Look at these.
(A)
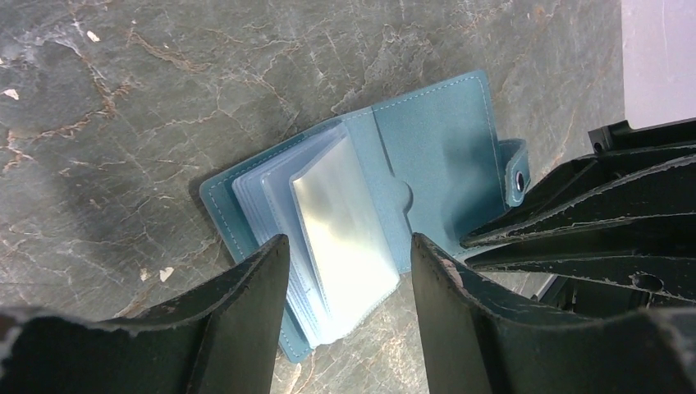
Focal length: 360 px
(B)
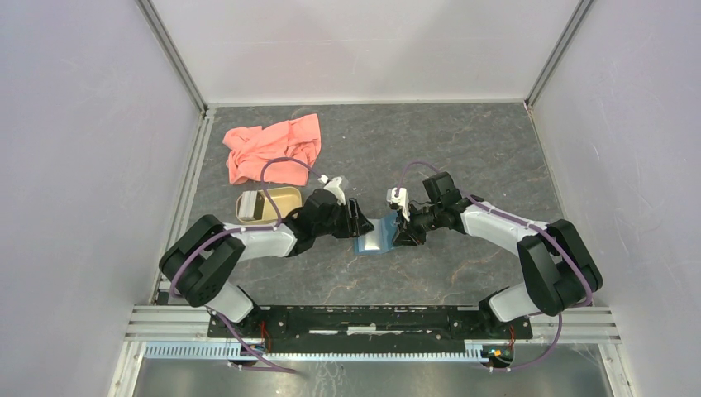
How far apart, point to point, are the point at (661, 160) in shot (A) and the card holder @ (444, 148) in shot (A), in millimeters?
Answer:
90 mm
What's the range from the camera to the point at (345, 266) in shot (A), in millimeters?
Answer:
178 mm
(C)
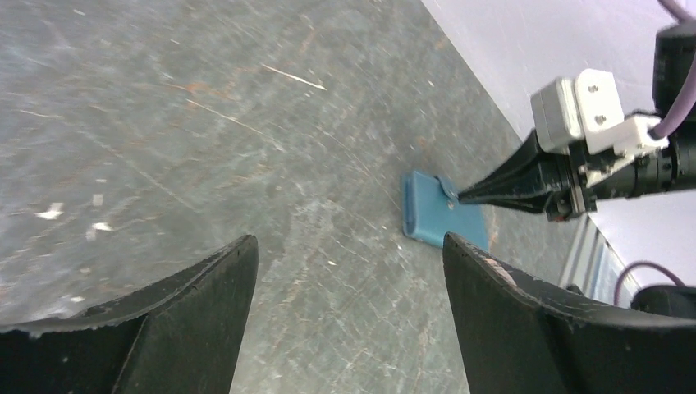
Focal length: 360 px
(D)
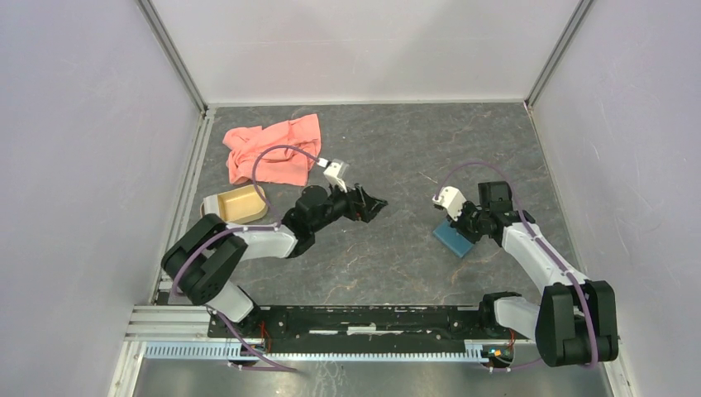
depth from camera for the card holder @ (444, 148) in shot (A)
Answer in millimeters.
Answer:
184 mm
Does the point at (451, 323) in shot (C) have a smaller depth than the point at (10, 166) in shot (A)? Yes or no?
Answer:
no
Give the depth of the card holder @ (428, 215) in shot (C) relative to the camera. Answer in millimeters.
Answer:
355 mm
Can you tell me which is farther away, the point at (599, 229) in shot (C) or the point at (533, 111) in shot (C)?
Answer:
the point at (599, 229) in shot (C)
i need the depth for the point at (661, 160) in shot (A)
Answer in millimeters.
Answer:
145 mm
